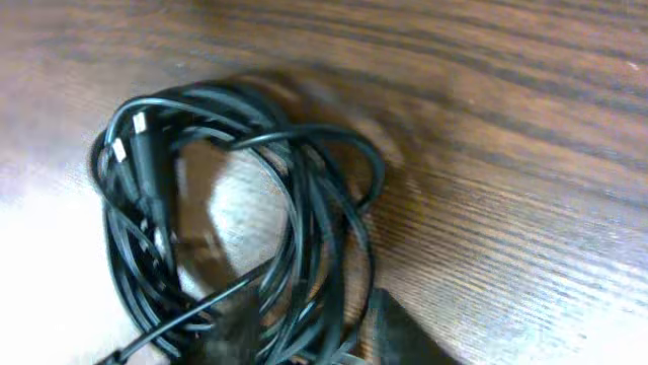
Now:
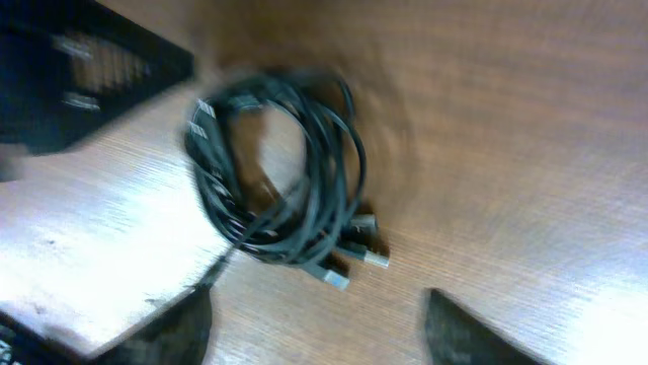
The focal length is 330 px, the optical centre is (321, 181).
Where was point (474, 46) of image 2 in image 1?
[511, 46]
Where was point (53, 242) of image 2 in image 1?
out of view
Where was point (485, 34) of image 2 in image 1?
[532, 28]
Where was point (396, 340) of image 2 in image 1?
out of view
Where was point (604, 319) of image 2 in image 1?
out of view
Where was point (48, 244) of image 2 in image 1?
out of view
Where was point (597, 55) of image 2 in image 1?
out of view
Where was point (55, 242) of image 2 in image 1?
out of view
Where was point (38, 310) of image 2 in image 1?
out of view
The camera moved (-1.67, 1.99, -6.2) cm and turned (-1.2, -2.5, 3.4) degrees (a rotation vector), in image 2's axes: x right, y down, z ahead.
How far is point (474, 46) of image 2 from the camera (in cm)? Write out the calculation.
Same point in image 1: (511, 46)
Lens distortion: small
Corrected for the turn = (511, 46) rotated by (1.2, 2.5, -3.4) degrees = (524, 22)
Shift in x = 524 - 474 = 50 px
Pixels from centre = 524 - 321 = 203 px
Depth = (focal length × move right - pixels from centre × move ahead) / shift = (330 × (-1.67) - 203 × (-6.2)) / 50 = (-551.1 - (-1258.6)) / 50 = 707.5 / 50 = 14.2 cm
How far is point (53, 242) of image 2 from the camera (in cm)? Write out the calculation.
Same point in image 1: out of view, so can't triangulate
Estimated depth ≈ 31.1 cm
